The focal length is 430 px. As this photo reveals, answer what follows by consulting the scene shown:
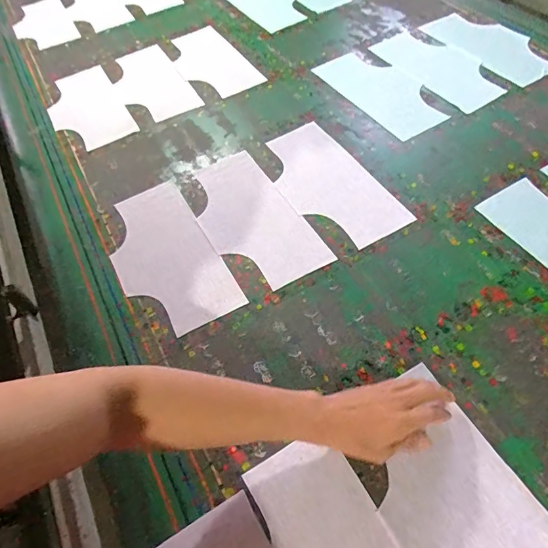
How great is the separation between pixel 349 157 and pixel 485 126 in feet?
0.932

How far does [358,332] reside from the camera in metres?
0.597

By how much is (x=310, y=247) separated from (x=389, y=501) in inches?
14.13

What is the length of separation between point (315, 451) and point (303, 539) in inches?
3.53

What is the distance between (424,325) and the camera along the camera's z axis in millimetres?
593

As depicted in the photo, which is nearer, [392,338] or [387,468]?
[387,468]

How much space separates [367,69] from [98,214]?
67.7 cm

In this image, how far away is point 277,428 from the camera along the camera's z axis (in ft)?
1.519

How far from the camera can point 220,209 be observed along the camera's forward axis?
2.461ft

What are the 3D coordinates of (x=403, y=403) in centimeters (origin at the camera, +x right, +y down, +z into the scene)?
(14.3, 14.3, 47.9)

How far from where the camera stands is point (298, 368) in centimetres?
57.5

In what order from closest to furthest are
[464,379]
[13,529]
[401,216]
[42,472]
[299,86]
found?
[42,472], [13,529], [464,379], [401,216], [299,86]

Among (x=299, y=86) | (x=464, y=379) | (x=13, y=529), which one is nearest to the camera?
(x=13, y=529)

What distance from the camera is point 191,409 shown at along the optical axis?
16.87 inches

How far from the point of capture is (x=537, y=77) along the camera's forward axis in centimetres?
90.1

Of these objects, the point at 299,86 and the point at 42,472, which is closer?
the point at 42,472

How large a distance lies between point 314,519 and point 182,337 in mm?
284

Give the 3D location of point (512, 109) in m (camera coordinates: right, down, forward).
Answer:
(0.473, -0.326, 0.850)

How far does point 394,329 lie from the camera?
59.4 cm

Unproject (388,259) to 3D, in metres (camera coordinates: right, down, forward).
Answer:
(0.175, -0.022, 0.662)

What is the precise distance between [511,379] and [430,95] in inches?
24.47

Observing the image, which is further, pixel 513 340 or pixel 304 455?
pixel 513 340

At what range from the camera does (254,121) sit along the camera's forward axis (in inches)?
34.69
